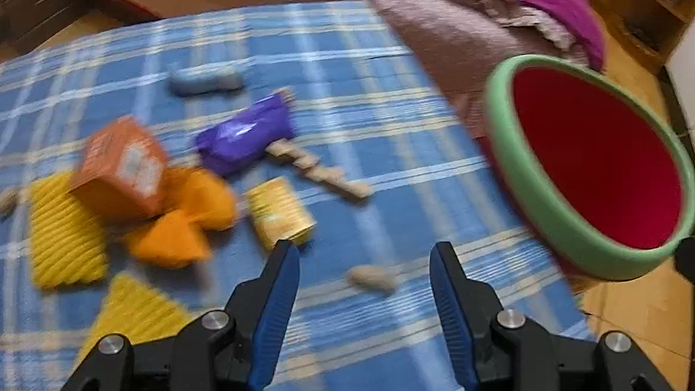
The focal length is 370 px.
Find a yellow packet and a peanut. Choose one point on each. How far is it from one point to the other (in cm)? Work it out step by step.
Yellow packet: pixel (280, 216), depth ≈ 20.6 cm
Peanut: pixel (371, 277), depth ≈ 20.2 cm
Difference across the image ≈ 6.3 cm
Depth difference = 20.6 - 20.2 = 0.4 cm
Total distance = √(difference across the image² + depth difference²) = √(6.3² + 0.4²) = 6.3 cm
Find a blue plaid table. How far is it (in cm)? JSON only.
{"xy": [348, 365], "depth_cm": 17.3}
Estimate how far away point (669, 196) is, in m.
0.289
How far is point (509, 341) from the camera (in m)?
0.069
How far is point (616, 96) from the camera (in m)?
0.356
